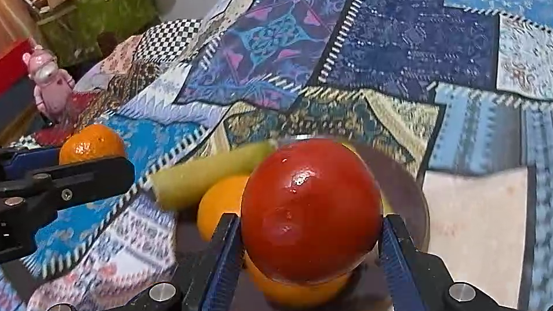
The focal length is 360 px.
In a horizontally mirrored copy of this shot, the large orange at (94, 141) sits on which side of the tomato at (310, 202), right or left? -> Right
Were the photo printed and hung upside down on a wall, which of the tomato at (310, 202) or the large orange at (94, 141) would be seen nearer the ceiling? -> The tomato
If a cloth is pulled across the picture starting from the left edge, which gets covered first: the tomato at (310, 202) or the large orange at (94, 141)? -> The large orange
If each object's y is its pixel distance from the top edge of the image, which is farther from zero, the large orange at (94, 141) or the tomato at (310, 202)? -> The tomato
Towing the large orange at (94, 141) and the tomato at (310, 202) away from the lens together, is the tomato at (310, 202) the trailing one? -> Yes
